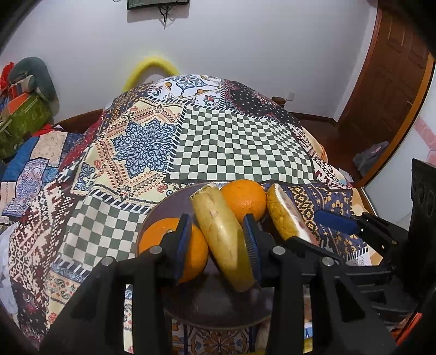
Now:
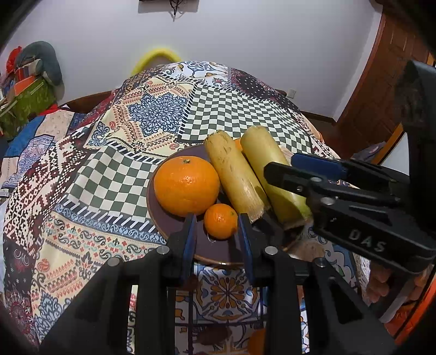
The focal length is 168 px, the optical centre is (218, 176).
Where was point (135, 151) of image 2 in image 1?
[122, 199]
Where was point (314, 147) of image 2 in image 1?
[316, 171]
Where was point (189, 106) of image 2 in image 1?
[178, 134]
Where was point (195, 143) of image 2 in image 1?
[184, 183]
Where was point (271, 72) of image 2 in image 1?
[268, 75]
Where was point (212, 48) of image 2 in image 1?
[206, 54]
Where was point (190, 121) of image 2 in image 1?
[179, 154]
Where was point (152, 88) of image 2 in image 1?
[137, 115]
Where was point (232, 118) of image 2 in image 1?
[225, 147]
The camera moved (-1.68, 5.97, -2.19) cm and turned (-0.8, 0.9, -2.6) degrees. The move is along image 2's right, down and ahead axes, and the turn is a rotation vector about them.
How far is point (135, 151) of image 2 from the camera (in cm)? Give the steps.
In image 1: (122, 199)
Lens distortion: too large to triangulate
Estimated depth ≈ 22.9 cm
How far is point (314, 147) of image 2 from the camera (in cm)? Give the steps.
In image 1: (316, 171)
Lens distortion: too large to triangulate
Estimated depth ≈ 32.3 cm
